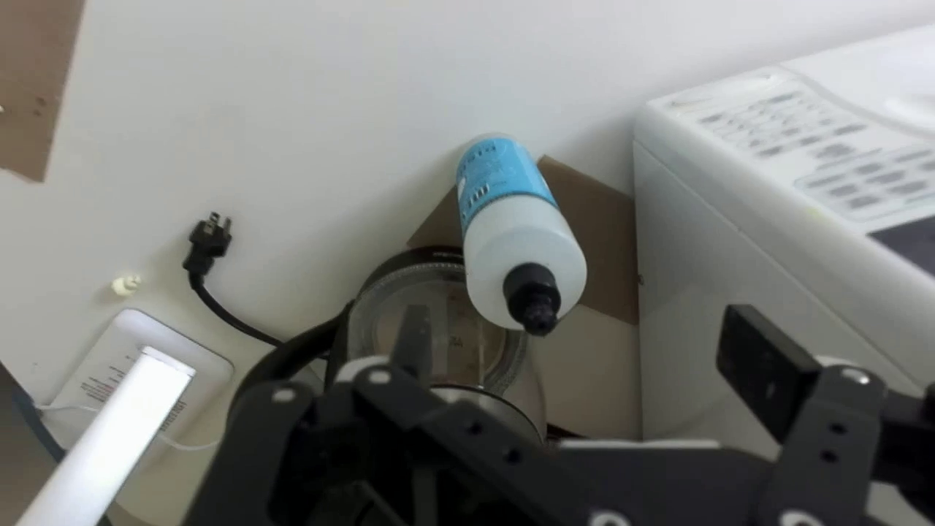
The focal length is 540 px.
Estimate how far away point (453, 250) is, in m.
0.440
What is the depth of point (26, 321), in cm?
46.5
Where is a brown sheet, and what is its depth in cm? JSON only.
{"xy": [592, 234], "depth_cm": 45.5}
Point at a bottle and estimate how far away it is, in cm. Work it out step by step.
Position in the image: (516, 227)
Opposite edges: (462, 242), (571, 230)
Size in pixels = sqrt((571 - 462)**2 + (242 - 230)**2) = 110 px
Physical size ~ 5.6 cm
Depth = focal length * physical size / size in pixels = 540 * 5.6 / 110 = 27.5 cm
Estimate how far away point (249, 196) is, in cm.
42.2
